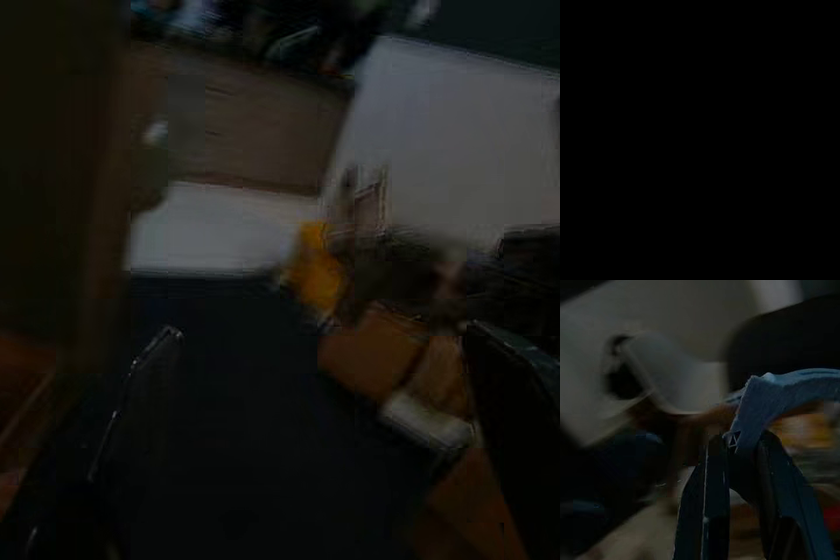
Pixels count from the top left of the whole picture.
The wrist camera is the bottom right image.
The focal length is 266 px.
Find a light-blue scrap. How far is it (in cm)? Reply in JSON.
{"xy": [790, 393], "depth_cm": 9.0}
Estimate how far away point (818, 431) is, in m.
0.460
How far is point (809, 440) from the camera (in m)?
0.447
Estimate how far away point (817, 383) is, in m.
0.094
